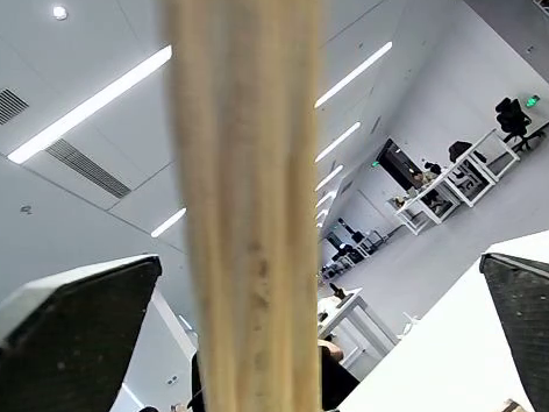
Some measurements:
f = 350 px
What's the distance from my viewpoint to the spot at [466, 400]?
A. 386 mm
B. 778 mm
A
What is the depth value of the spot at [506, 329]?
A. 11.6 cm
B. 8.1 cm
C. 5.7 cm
B
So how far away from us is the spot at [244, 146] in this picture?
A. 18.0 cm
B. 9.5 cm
B
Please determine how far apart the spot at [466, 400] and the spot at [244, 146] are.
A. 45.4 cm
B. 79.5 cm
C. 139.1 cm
A
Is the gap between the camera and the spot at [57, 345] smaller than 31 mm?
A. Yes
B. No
B
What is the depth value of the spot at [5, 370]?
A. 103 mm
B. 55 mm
B
